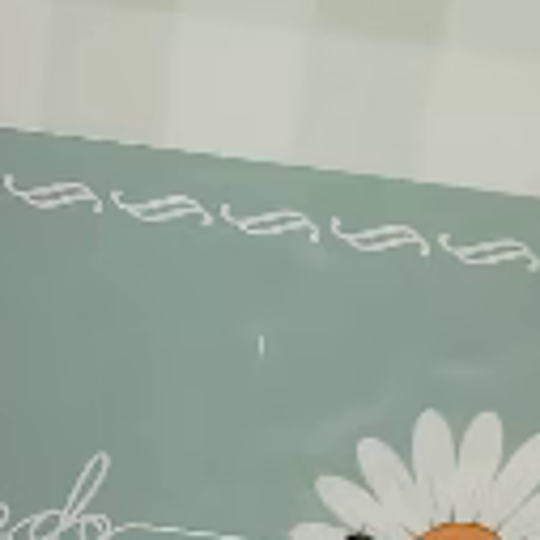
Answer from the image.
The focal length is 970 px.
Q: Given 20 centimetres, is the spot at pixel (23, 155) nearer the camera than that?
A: no
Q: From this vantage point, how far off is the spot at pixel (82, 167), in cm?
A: 31.5 centimetres
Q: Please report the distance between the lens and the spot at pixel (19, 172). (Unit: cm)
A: 31.5 centimetres
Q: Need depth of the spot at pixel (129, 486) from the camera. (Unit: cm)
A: 34.0 centimetres
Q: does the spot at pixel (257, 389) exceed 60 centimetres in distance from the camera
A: no
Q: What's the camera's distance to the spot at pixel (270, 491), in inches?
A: 13.4 inches
